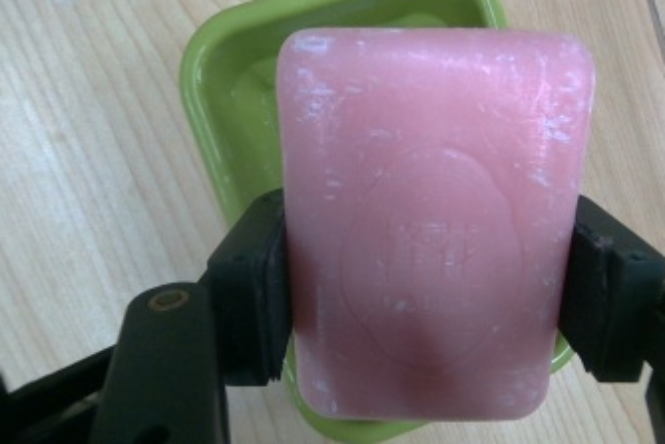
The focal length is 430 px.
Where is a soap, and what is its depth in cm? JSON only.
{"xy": [431, 216], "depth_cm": 6.1}
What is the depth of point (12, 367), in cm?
14.5
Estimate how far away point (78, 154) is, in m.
0.143
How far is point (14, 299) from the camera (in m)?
0.144
